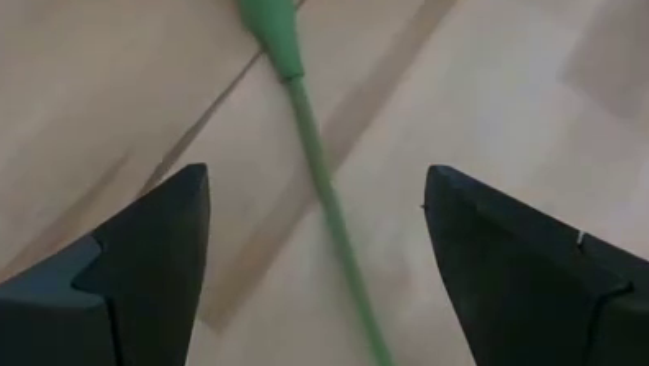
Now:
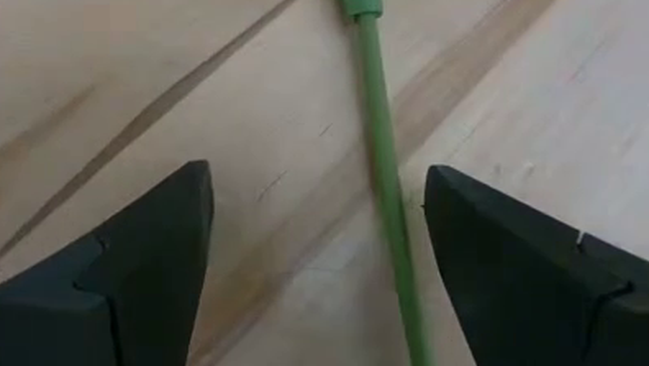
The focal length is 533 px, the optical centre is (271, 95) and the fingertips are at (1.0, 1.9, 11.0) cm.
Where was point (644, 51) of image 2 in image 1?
[502, 61]
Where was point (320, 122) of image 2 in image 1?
[274, 158]
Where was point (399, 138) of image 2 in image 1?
[328, 160]
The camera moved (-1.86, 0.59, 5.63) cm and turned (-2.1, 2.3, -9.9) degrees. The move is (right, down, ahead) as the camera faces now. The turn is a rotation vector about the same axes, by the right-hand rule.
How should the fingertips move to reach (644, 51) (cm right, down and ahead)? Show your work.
In image 1: (502, 61)
Lens distortion: small
Without the rotation = (502, 61) rotated by (2.1, -2.3, 9.9) degrees = (481, 80)
Parallax in x = 481 - 644 = -163 px
Pixels from centre = 481 - 271 = 210 px
Depth = (focal length * move right - pixels from centre * move ahead) / parallax = (533 * (-1.86) - 210 * 5.63) / (-163) = (-991.38 - 1182.3) / (-163) = -2173.68 / (-163) = 13.3 cm
Right of the camera = (x - centre x) * depth / focal length = (644 - 271) * 13.3 / 533 = 9.3 cm
Down from the camera = (y - centre y) * depth / focal length = (51 - 95) * 13.3 / 533 = -1.1 cm
Offset = (right, down, depth) - fingertips = (9.3, -1.1, 13.3) - (1.0, 1.9, 11.0) = (8.3, -3.0, 2.3) cm
Between the fingers? no
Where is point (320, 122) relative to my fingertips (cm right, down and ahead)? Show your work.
In image 1: (274, 158)
Lens distortion: small
Without the rotation = (274, 158) rotated by (2.1, -2.3, 9.9) degrees = (244, 136)
Parallax in x = 244 - 320 = -76 px
Pixels from centre = 244 - 271 = -27 px
Depth = (focal length * move right - pixels from centre * move ahead) / parallax = (533 * (-1.86) - (-27) * 5.63) / (-76) = (-991.38 - (-152.01)) / (-76) = -839.37 / (-76) = 11.0 cm
Right of the camera = (x - centre x) * depth / focal length = (320 - 271) * 11.0 / 533 = 1.0 cm
Down from the camera = (y - centre y) * depth / focal length = (122 - 95) * 11.0 / 533 = 0.6 cm
Offset = (right, down, depth) - fingertips = (1.0, 0.6, 11.0) - (1.0, 1.9, 11.0) = (0.0, -1.3, 0.0) cm
Between the fingers? maybe
